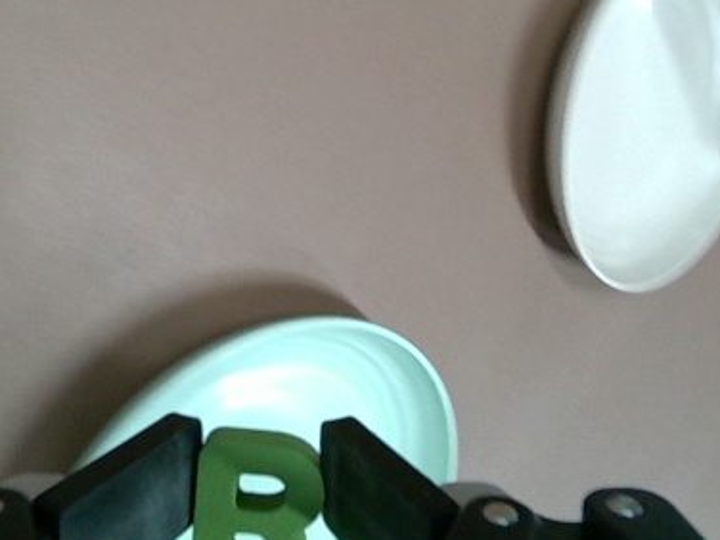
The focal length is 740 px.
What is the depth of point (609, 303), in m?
0.45
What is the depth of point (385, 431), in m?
0.34
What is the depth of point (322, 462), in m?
0.14
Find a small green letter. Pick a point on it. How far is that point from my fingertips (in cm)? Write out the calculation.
Where the fingertips would meet: pixel (263, 457), depth ≈ 16.4 cm
Small green letter: pixel (251, 523), depth ≈ 13.6 cm
Ahead = object depth - fingertip depth = 13.6 - 16.4 = -2.8 cm
Right of the fingertips ≈ 0.0 cm
Down from the fingertips ≈ 0.2 cm
Distance = √(ahead² + right² + down²) = √((-2.8)² + 0.0² + 0.2²) = 2.8 cm
